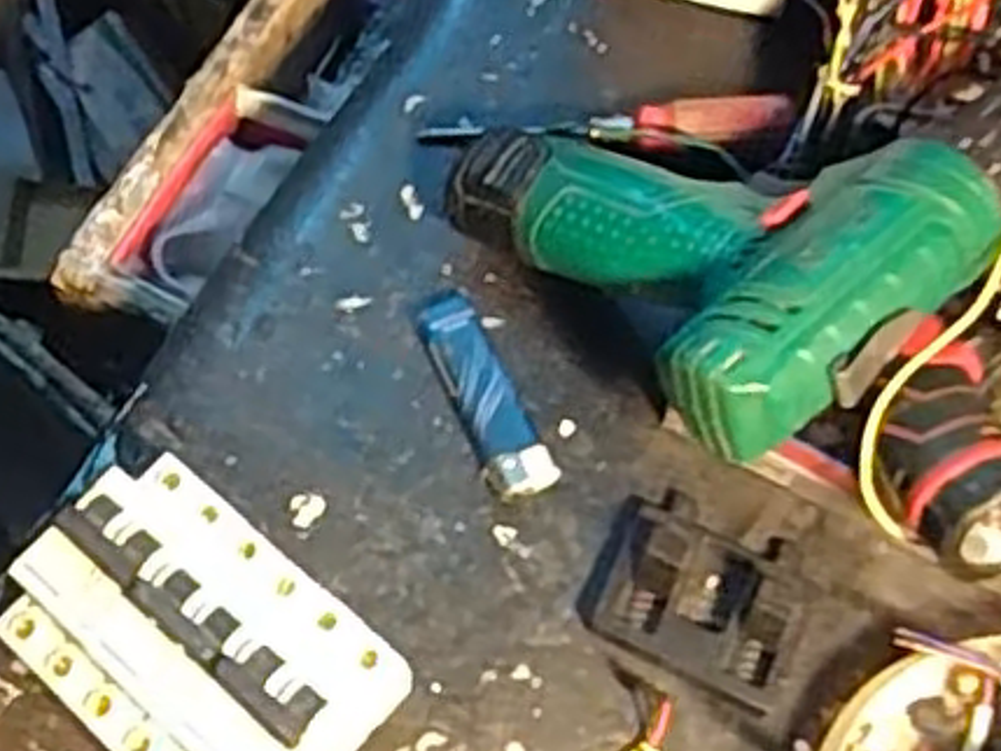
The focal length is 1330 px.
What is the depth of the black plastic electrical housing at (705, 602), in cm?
45.5
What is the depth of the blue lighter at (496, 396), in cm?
49.3
